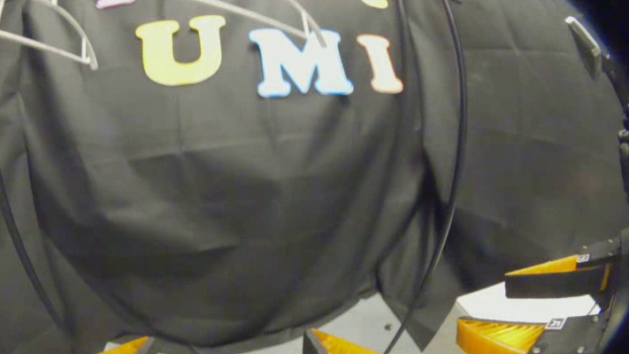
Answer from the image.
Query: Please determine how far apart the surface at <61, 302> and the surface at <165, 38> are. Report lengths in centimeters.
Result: About 127.6 centimeters.
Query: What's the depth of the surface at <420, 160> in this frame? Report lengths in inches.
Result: About 49.1 inches.
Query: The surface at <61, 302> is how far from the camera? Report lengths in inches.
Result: About 26.3 inches.
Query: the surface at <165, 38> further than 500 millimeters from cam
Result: Yes.
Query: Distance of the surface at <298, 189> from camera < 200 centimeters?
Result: Yes.
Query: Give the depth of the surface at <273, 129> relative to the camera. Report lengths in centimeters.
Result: About 96.6 centimeters.
